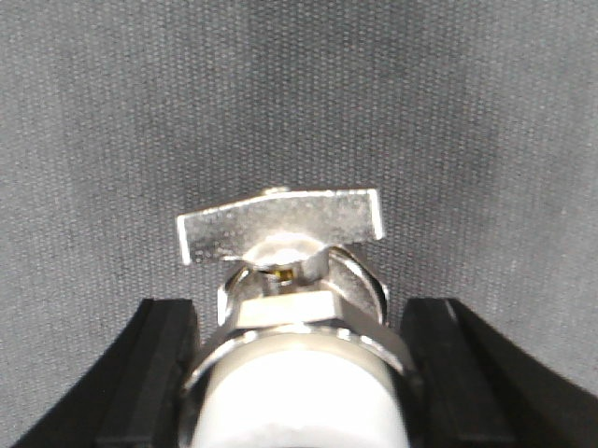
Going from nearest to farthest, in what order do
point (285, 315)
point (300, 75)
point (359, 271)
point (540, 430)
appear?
point (540, 430) < point (285, 315) < point (359, 271) < point (300, 75)

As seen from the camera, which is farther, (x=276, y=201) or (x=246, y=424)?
(x=276, y=201)

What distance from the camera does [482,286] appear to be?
158 mm

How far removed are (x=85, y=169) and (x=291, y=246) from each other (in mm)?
90

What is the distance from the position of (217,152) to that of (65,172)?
51mm

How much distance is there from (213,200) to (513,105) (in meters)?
0.099

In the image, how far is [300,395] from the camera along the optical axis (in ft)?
0.247

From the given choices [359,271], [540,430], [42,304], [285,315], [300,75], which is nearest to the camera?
[540,430]

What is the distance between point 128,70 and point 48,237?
0.212ft

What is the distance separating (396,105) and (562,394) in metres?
0.096

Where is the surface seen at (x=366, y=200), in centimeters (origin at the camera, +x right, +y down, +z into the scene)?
(1.5, -0.2, 9.9)

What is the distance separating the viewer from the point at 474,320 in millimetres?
95

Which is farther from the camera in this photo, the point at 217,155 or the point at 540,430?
the point at 217,155

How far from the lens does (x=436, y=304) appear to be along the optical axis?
0.103 m

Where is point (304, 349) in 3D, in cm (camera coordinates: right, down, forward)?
(0.1, 2.5, 8.3)

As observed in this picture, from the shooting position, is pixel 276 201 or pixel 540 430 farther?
pixel 276 201

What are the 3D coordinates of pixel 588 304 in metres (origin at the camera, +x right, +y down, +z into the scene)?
(0.098, 0.032, 0.157)

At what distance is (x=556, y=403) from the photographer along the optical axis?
0.069 metres

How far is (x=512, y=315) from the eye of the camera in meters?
0.159

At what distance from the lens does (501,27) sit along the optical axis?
13.6cm

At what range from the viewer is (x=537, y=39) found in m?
0.136

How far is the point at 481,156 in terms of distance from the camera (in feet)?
0.481

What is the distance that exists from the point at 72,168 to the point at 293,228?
93 millimetres
